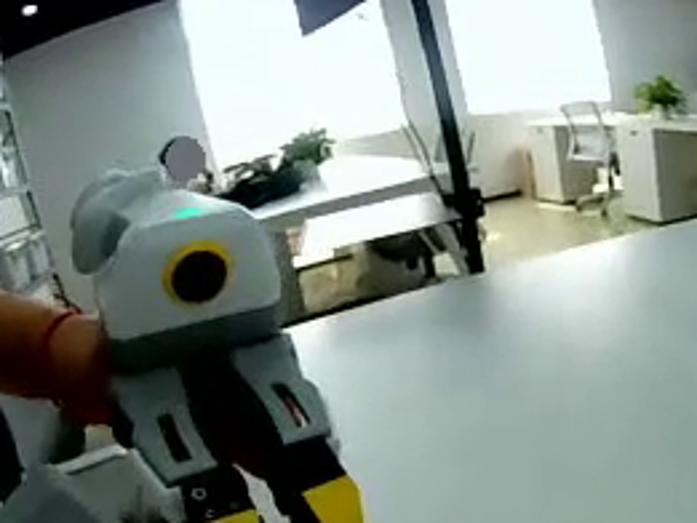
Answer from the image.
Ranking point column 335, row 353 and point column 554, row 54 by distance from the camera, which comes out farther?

point column 554, row 54

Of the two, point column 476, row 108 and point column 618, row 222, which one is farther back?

point column 476, row 108

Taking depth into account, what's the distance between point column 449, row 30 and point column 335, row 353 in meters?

4.41 meters

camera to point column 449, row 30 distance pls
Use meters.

4.52 meters

